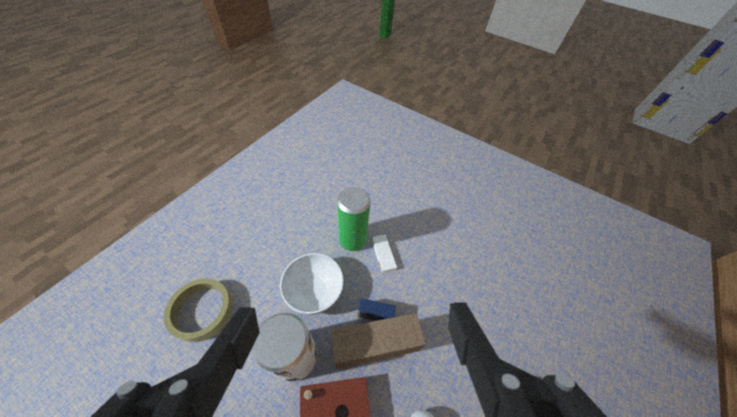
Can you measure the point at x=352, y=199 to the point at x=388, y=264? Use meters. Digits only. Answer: 0.15
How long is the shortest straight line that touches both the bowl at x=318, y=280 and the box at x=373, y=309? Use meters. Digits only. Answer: 0.03
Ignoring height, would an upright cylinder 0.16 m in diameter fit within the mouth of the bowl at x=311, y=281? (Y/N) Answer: N
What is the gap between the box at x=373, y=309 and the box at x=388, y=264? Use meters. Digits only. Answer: 0.06
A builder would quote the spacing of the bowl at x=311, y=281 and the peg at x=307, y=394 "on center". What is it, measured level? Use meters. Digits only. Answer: 0.15
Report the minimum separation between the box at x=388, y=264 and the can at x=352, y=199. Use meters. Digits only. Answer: 0.01
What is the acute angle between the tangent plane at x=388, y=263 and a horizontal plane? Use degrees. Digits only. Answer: 1
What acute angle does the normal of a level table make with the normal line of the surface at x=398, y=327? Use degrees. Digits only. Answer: 0
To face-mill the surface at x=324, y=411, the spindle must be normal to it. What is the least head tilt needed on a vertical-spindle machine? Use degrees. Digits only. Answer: 0
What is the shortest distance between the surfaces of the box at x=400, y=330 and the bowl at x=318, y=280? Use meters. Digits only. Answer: 0.03
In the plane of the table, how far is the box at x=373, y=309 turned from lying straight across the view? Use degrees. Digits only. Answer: 11
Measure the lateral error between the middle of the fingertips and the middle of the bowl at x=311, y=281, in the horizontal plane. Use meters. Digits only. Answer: 0.16
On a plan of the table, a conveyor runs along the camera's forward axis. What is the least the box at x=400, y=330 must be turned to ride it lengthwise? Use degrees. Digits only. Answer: 74
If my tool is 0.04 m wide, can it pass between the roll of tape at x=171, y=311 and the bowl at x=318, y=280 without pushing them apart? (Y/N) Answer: Y
